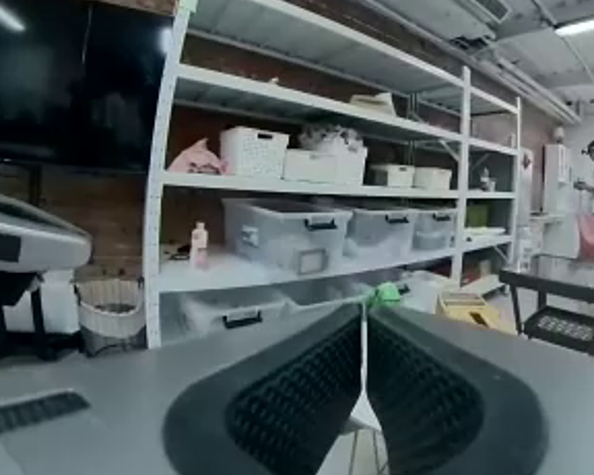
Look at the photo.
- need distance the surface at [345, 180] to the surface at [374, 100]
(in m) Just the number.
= 0.50
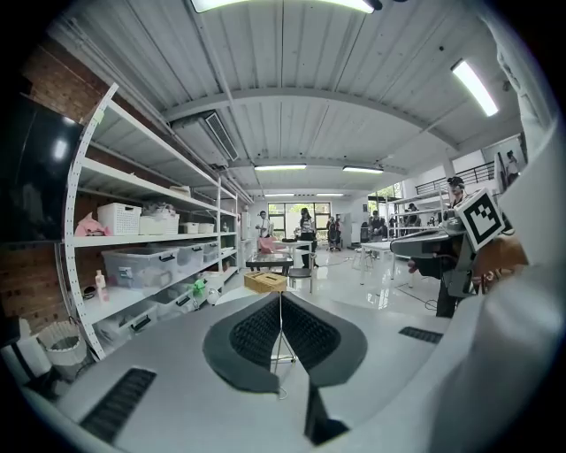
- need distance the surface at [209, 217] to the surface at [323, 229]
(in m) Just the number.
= 4.14
